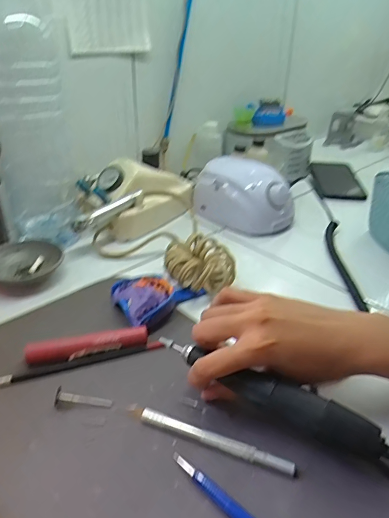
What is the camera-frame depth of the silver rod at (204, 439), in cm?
29.4
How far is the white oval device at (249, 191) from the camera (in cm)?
61.9
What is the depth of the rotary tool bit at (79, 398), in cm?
32.0
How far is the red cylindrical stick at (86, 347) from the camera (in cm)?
36.4
